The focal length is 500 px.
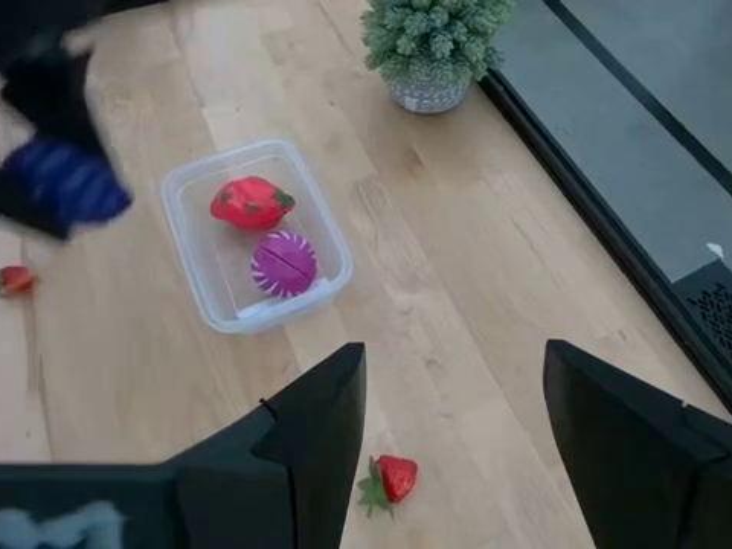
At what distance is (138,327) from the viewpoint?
430 mm

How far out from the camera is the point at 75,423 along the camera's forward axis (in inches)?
15.41

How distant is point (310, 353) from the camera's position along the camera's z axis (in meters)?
0.411

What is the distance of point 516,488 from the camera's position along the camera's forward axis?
35.1cm

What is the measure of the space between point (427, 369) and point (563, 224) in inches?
7.78

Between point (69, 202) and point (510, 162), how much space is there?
390mm

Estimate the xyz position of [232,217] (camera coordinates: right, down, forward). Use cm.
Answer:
(-11.4, -4.9, 43.8)

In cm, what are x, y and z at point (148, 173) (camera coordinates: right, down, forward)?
(-21.6, -10.1, 51.3)

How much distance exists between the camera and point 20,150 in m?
0.266

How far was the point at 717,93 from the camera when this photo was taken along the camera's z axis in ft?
5.645

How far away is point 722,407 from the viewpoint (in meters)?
0.370

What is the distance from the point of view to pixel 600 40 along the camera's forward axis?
1890mm

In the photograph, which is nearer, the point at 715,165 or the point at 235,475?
the point at 235,475

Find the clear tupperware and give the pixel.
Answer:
(260, 229)

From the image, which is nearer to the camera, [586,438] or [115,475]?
[115,475]

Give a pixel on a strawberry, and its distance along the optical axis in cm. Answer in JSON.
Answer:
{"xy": [392, 479], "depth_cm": 33.7}

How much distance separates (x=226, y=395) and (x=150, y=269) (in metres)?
0.143

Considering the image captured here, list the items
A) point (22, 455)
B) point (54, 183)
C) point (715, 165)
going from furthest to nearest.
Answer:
1. point (715, 165)
2. point (22, 455)
3. point (54, 183)

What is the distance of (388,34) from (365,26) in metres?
0.040
